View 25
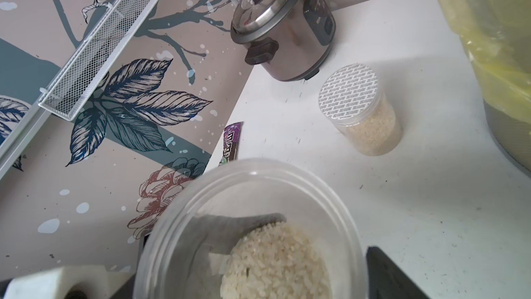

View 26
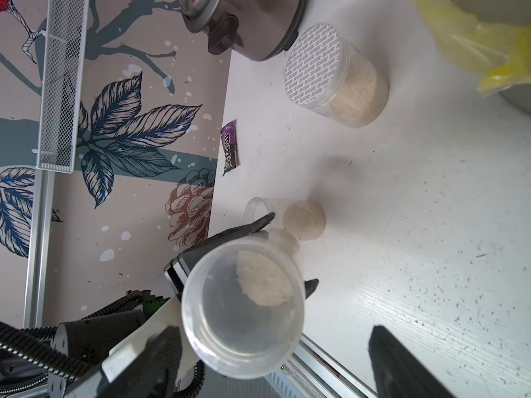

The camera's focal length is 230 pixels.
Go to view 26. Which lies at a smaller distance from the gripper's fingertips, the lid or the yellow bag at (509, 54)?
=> the yellow bag
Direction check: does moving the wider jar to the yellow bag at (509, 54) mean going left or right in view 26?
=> right
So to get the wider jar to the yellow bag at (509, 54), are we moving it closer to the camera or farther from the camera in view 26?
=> closer
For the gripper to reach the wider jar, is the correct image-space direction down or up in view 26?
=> up
